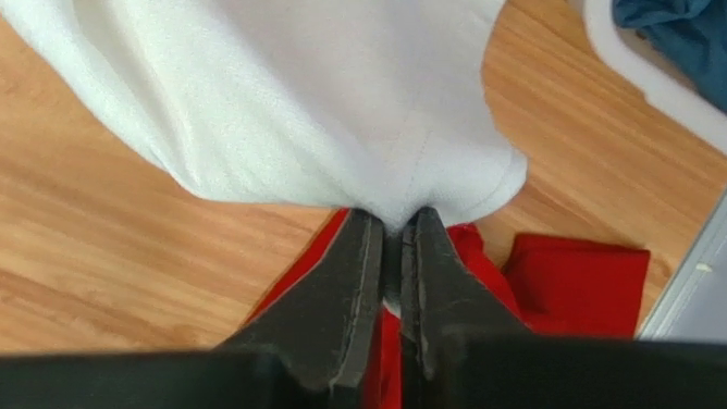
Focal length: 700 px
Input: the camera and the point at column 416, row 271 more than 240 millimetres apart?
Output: no
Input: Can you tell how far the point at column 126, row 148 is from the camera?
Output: 407 millimetres
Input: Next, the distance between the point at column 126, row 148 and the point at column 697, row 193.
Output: 392 millimetres
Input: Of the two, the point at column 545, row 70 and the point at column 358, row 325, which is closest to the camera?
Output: the point at column 358, row 325
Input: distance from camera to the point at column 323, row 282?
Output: 99 millimetres
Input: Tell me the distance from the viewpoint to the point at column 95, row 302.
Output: 429 millimetres
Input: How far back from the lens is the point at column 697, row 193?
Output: 504 millimetres
